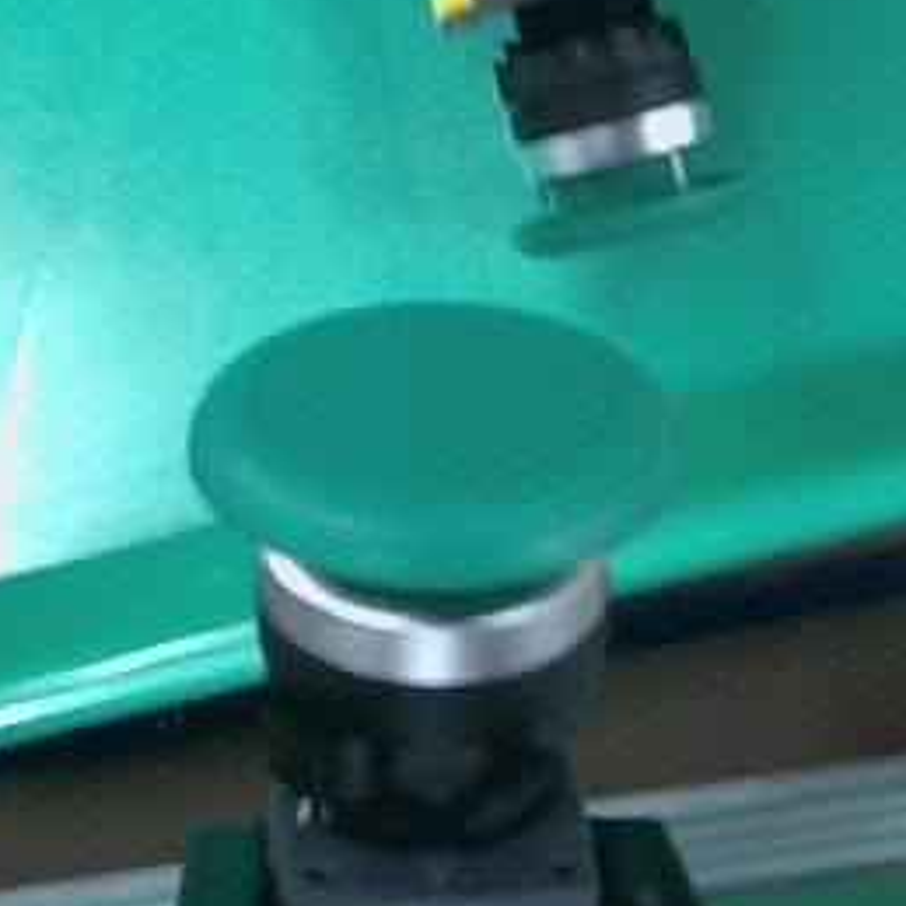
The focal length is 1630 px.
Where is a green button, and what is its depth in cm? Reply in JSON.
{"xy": [418, 449], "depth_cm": 13.4}
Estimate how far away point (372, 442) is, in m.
0.136
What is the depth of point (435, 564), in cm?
12.6
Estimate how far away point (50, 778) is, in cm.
29.8
